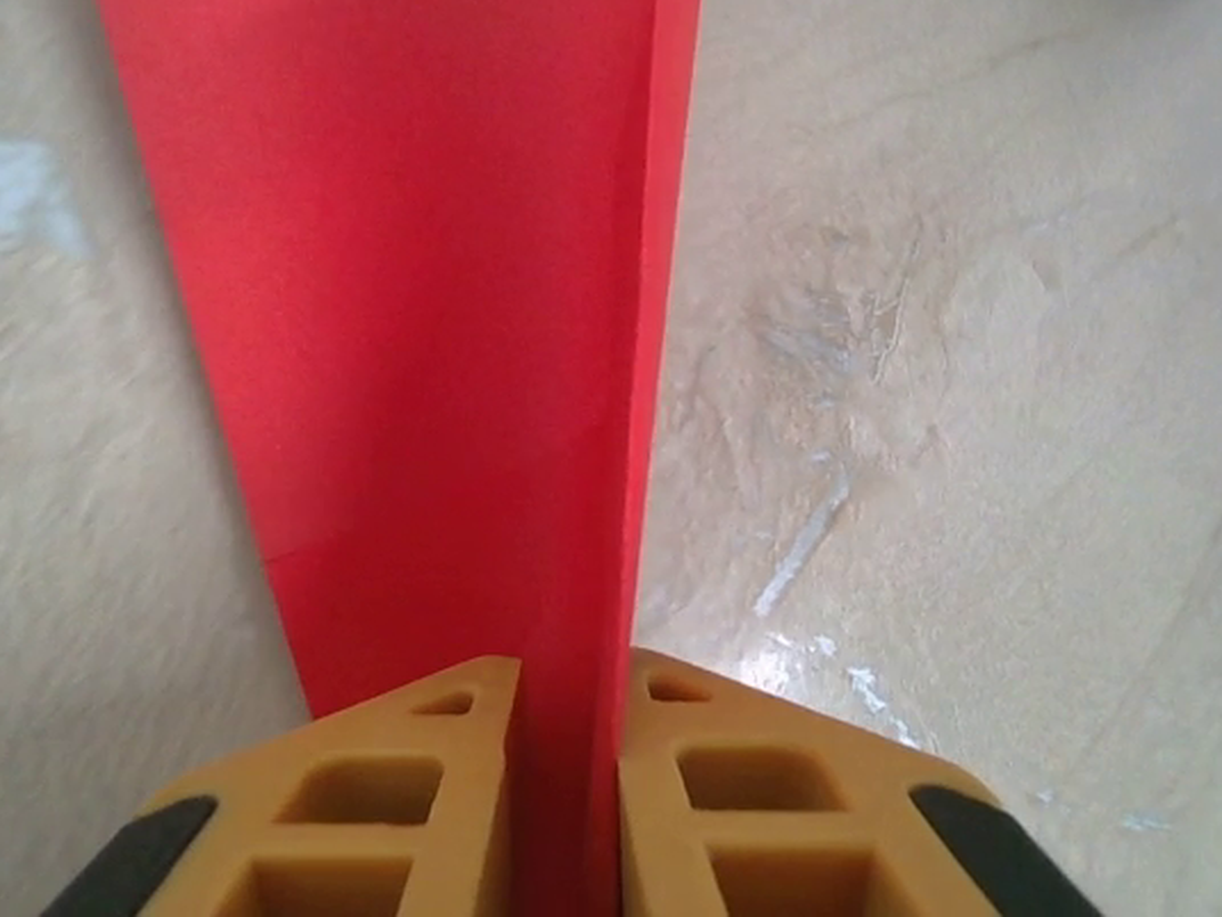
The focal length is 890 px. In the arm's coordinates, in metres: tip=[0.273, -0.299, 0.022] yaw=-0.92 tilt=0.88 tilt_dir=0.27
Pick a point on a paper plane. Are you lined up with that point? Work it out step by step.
Paper plane: pixel (420, 165)
Going straight down, the gripper lands at: (554, 688)
Gap right in the picture ≈ -0.019 m
Gap up in the picture ≈ 0.056 m
Picture right, in the arm's axes = (cos(yaw), sin(yaw)) = (cos(-0.92), sin(-0.92)) = (0.606, -0.796)
Picture up, in the arm's axes = (-sin(yaw), cos(yaw)) = (0.796, 0.606)
Move = gap right × picture right + gap up × picture up = -0.019 × (0.606, -0.796) + 0.056 × (0.796, 0.606) = (0.033, 0.049) m
New position = tip + move = (0.273, -0.299) + (0.033, 0.049) = (0.306, -0.250) m
Length of the move = √(0.033² + 0.049²) = 0.059 m
Lined up (within 0.02 m)? 0.059 ≥ 0.02, so no
